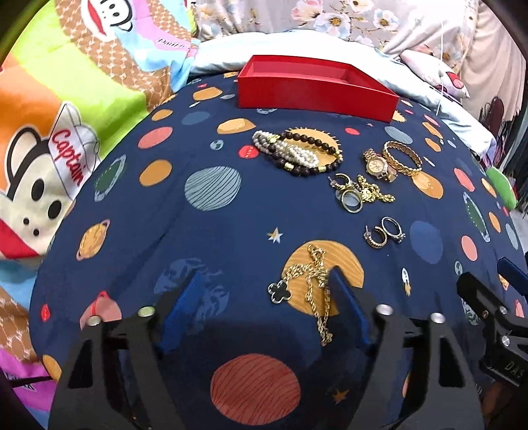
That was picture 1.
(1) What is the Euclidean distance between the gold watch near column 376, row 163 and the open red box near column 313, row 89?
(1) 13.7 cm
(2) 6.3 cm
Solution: 1
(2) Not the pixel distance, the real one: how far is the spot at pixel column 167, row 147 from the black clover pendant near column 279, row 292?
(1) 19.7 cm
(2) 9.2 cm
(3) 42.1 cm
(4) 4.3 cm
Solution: 1
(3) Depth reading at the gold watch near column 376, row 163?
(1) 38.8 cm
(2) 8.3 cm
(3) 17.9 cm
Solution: 3
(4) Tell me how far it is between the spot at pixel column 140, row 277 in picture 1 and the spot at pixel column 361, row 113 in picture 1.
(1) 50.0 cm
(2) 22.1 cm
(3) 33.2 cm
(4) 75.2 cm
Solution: 3
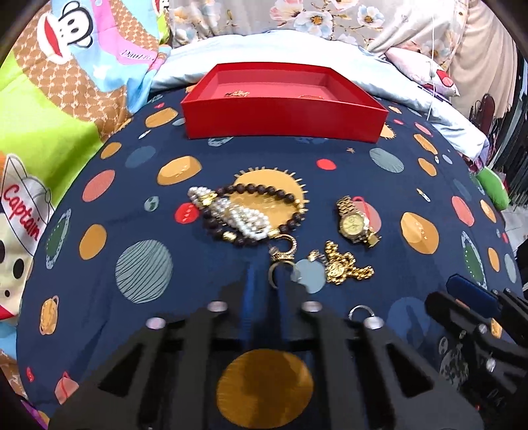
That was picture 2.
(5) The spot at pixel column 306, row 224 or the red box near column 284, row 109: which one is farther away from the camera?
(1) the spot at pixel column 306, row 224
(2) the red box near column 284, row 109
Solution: 2
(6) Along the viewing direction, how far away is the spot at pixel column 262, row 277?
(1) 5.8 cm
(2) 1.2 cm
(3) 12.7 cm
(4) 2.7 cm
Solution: 3
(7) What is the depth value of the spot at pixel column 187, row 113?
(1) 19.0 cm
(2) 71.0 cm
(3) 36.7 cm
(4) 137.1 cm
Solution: 1
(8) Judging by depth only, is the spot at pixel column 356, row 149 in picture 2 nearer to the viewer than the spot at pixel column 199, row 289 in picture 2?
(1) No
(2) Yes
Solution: 1
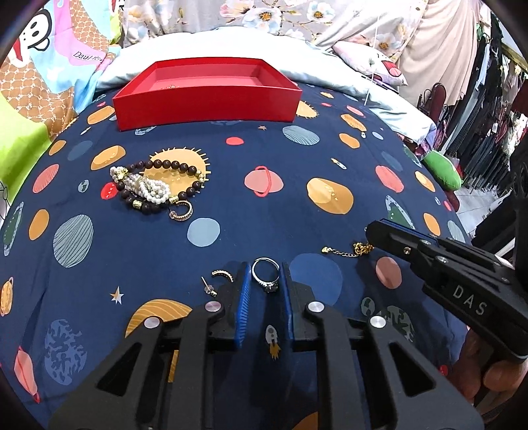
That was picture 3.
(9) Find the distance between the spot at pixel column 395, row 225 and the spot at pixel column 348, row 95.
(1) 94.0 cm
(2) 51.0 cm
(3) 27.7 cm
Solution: 2
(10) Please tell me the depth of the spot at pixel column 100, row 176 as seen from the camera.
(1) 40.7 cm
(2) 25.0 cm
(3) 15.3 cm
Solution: 3
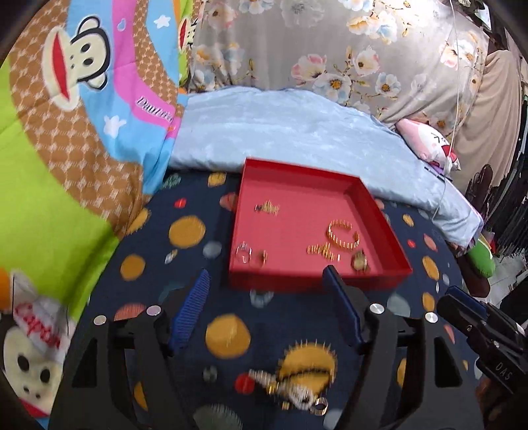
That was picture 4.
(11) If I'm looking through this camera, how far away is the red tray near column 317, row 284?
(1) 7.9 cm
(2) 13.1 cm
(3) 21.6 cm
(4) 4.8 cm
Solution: 3
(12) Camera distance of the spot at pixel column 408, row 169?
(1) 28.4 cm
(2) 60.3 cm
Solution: 2
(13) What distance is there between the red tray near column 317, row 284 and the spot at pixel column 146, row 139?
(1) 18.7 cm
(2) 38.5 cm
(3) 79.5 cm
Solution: 2
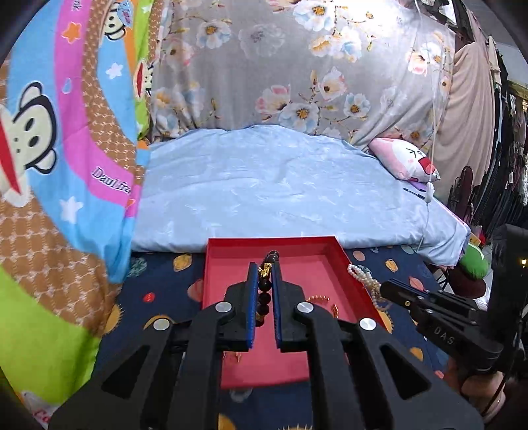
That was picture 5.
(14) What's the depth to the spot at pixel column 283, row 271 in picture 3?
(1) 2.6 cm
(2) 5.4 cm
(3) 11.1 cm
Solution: 3
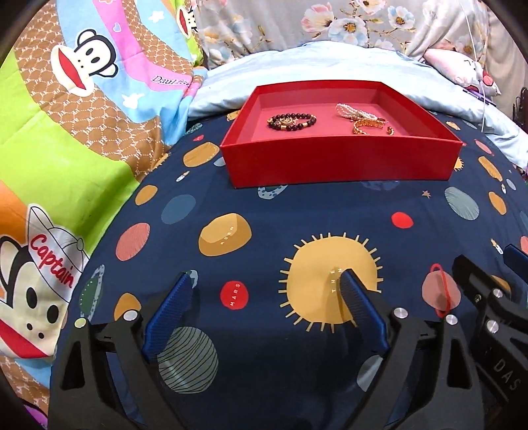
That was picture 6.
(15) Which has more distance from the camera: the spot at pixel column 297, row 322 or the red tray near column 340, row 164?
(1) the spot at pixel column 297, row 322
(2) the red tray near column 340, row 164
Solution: 2
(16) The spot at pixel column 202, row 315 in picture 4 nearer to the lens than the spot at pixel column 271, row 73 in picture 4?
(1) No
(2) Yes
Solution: 2
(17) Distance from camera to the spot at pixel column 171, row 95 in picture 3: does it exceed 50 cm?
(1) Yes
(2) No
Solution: 2
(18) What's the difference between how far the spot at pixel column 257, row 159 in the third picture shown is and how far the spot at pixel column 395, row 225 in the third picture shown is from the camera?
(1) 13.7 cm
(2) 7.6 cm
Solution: 2
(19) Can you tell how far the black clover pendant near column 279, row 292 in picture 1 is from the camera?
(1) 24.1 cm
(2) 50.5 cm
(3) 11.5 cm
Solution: 3
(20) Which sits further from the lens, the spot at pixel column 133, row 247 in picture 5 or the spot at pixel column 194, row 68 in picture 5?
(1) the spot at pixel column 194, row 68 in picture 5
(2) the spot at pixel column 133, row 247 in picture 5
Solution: 1
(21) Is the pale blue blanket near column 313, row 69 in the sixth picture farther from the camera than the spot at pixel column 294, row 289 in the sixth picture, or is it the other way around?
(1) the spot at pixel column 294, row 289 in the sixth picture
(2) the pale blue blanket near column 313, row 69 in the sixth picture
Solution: 2
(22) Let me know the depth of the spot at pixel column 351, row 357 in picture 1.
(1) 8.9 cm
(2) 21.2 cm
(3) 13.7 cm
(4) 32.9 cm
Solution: 1
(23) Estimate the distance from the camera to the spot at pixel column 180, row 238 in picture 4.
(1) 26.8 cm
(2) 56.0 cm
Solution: 1
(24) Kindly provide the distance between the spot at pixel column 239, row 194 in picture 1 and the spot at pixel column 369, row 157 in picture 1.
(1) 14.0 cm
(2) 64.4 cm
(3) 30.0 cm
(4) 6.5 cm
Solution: 1
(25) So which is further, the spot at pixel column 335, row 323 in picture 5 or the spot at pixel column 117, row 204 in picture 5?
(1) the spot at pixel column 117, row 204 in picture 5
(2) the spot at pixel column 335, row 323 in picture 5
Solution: 1
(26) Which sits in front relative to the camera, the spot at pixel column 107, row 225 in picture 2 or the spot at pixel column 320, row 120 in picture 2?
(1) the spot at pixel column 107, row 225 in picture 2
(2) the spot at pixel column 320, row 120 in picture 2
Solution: 1
